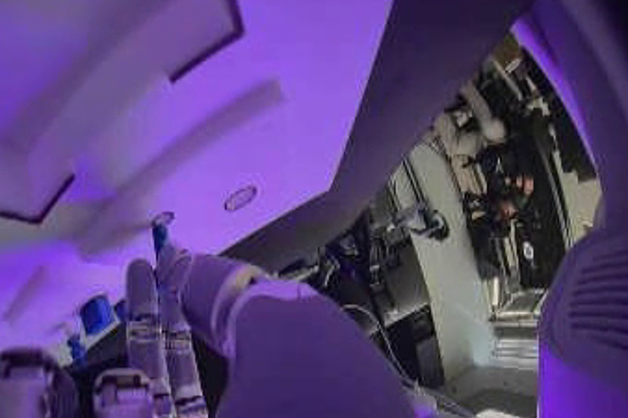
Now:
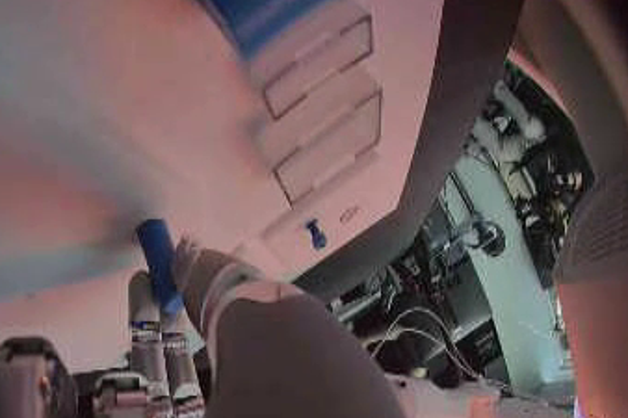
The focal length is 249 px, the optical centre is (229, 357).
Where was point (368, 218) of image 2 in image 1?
[285, 200]
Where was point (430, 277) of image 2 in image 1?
[369, 265]
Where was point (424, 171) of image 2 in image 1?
[375, 144]
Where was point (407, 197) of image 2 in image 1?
[347, 176]
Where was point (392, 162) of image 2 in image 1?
[321, 117]
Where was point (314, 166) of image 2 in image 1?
[48, 131]
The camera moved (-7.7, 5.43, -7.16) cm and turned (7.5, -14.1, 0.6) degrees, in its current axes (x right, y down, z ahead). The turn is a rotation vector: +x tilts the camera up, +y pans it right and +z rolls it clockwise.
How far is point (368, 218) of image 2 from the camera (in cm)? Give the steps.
Same point in image 1: (285, 200)
Lens distortion: too large to triangulate
Estimated depth ~ 26.2 cm
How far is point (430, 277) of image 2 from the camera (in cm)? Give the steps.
Same point in image 1: (369, 265)
Lens distortion: too large to triangulate
Estimated depth ~ 54.5 cm
